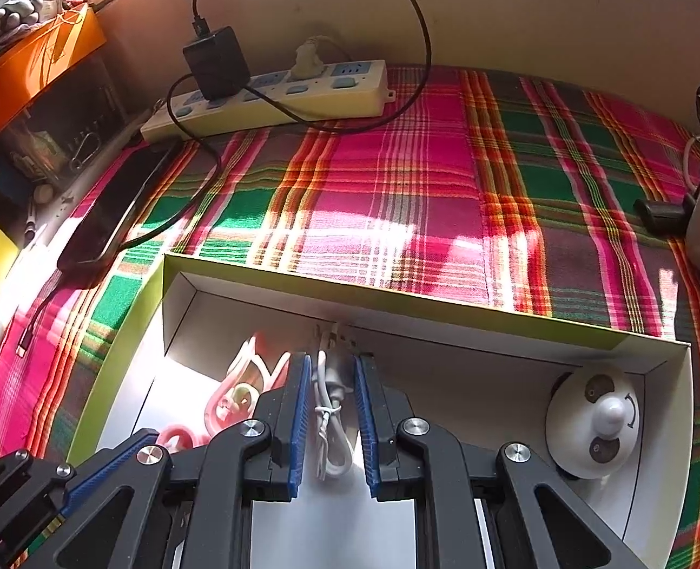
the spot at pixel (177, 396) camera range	13.9 centimetres
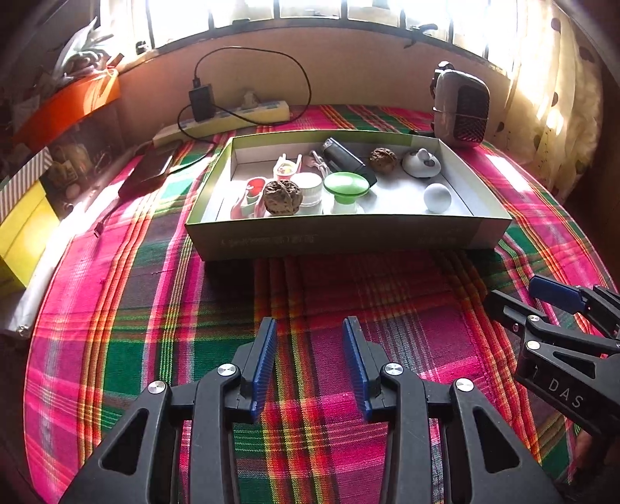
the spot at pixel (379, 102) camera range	45.4 centimetres
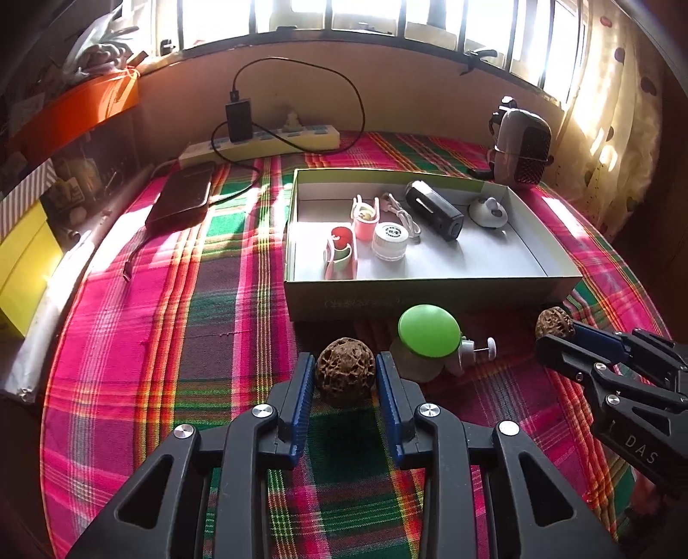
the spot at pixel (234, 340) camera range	15.2 centimetres
